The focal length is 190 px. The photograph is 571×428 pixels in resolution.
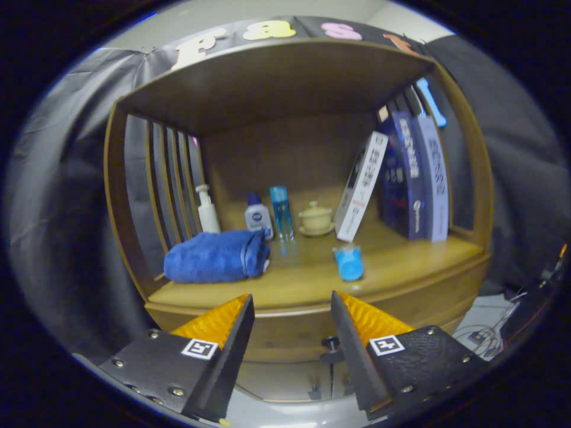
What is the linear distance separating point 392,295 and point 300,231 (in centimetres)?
30.4

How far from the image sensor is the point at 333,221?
0.501 meters

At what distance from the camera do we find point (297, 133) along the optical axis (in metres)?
0.502

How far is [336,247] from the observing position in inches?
13.64

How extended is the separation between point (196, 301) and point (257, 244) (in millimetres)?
138

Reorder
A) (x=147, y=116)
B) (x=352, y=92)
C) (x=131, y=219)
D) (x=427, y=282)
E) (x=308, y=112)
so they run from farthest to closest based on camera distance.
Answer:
(x=308, y=112) > (x=352, y=92) > (x=147, y=116) > (x=131, y=219) > (x=427, y=282)

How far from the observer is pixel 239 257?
26.7 cm

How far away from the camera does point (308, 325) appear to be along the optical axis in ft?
0.618

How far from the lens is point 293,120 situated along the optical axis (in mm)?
495

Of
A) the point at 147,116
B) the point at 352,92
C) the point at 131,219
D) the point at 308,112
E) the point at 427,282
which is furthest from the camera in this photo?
the point at 308,112

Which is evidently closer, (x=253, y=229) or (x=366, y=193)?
(x=366, y=193)

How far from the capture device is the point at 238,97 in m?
0.325

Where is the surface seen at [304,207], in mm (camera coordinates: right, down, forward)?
(52, -20, 529)

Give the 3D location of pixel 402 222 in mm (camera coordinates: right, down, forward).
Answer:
(224, 15, 327)

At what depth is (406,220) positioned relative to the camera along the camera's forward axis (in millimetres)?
307

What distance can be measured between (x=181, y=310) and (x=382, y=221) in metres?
0.477

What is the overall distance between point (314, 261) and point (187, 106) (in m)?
0.429

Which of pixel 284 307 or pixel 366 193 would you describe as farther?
pixel 366 193

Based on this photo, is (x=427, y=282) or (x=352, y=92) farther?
(x=352, y=92)

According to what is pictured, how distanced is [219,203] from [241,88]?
0.364 metres

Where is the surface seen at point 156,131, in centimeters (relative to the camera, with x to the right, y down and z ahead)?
(-29.7, -22.2, 33.6)

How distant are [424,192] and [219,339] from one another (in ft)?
1.194

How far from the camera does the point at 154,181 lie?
1.017ft
